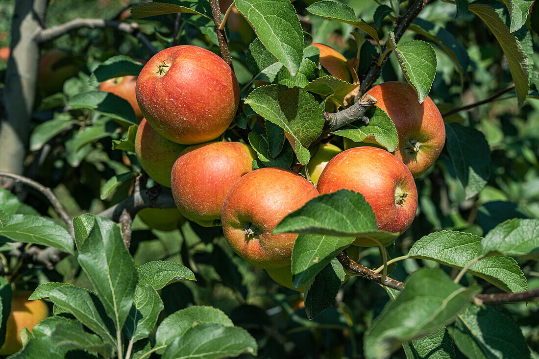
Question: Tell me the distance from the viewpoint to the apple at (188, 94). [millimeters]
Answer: 452 mm or so.

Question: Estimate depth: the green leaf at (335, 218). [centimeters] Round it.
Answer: 37 cm from the camera.

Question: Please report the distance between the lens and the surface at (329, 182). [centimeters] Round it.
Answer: Roughly 44 cm from the viewpoint.

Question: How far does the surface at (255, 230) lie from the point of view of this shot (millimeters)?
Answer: Close to 438 mm.

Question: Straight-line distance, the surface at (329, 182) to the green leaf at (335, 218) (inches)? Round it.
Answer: Best guess: 3 in.

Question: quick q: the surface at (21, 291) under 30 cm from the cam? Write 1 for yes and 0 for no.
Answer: 0

